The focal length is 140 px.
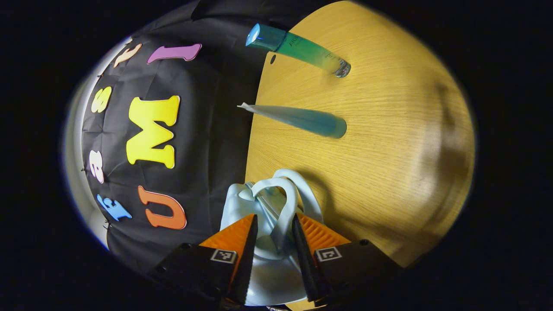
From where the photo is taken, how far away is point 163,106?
40.5 centimetres

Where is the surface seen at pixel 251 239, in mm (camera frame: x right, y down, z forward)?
(-18, 70, 87)

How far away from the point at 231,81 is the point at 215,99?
0.12 meters

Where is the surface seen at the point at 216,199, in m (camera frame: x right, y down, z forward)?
(-0.276, 0.222, 0.581)

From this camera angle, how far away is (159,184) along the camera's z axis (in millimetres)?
468

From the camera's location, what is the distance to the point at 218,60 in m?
0.44

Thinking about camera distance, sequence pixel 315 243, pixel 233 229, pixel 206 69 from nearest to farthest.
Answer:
pixel 315 243, pixel 233 229, pixel 206 69

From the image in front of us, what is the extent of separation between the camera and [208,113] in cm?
49.5

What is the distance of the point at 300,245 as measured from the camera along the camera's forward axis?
0.08 metres

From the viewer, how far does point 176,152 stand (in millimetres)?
476

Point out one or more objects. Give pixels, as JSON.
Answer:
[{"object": "light wooden table", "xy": [389, 142]}, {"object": "teal cap", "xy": [268, 38]}, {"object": "small pale blue hard-shell suitcase", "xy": [242, 204]}]

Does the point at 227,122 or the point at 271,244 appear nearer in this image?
the point at 271,244

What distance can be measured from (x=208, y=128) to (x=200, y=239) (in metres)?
0.69

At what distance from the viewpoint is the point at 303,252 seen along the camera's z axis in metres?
0.07

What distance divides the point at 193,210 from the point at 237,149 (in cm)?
41.3

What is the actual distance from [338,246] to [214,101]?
0.62m

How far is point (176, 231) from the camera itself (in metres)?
0.53

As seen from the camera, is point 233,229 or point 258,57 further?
point 258,57
